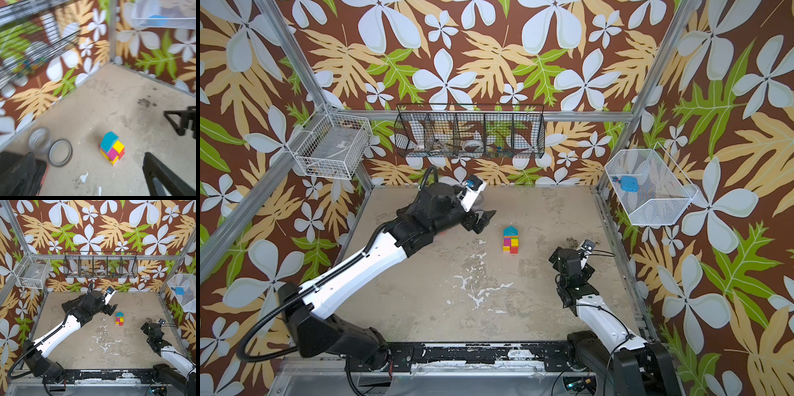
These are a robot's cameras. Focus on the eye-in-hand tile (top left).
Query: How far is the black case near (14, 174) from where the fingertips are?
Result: roughly 5.3 cm
